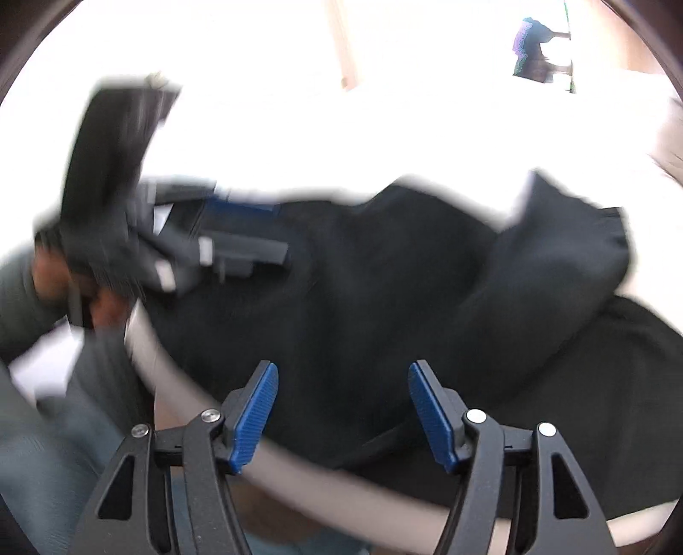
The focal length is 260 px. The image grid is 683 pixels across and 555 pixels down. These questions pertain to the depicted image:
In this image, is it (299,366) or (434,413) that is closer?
(434,413)

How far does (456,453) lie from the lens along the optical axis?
6.1 centimetres

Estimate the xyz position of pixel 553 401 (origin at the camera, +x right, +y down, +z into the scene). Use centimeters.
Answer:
(14.0, 7.0, 12.0)

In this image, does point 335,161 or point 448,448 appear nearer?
point 448,448

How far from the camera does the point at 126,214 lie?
0.153 m

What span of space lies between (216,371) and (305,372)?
88mm

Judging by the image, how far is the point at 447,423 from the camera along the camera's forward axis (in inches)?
2.82

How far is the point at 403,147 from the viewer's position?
0.367m

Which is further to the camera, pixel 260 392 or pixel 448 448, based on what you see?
pixel 260 392

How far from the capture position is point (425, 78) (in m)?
0.668

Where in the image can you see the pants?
(384,278)

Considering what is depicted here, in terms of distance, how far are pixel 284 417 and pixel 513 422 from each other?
160 millimetres

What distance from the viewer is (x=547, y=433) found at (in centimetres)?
5.7

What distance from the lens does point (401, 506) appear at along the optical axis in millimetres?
125

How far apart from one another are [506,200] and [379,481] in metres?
0.320

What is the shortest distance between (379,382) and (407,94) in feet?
2.486

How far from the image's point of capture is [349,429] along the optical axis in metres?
0.164

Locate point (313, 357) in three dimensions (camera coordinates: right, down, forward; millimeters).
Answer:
(-21, 47, 196)
